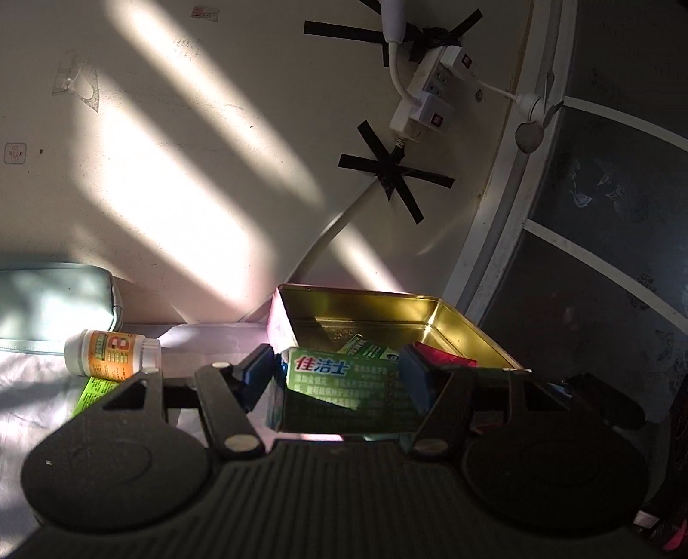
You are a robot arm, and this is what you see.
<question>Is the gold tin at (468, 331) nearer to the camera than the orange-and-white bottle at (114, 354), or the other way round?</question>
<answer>the orange-and-white bottle</answer>
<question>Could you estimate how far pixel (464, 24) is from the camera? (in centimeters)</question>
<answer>37.0 cm</answer>
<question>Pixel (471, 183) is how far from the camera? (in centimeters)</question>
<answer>54.7 cm</answer>
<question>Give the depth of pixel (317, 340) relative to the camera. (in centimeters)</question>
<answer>45.0 cm</answer>
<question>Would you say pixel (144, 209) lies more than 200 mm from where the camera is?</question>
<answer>yep</answer>
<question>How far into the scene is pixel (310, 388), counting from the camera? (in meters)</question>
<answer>0.124 m</answer>
